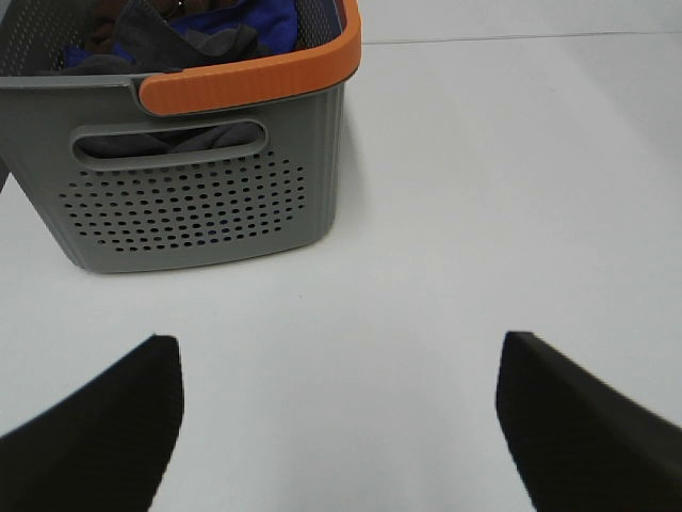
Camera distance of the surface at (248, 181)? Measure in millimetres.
378 mm.

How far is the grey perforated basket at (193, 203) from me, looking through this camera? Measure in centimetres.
38.2 cm.

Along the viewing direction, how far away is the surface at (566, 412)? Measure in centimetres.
9.1 cm.

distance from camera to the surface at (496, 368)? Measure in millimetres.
394 mm.

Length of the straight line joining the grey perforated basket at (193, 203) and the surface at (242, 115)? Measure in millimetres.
85 mm.

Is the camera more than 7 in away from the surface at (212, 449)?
Yep.

